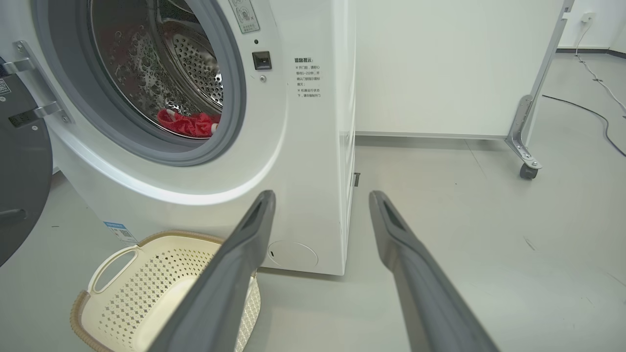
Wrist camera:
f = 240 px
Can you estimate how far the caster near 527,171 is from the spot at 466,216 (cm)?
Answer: 29.1 cm.
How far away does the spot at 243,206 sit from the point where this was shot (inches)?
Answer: 16.1 in.
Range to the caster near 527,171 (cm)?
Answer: 72.1 cm.
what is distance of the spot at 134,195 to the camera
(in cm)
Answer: 44.1 cm.
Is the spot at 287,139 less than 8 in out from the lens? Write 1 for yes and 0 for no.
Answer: 0
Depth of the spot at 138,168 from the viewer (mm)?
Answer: 423 mm.
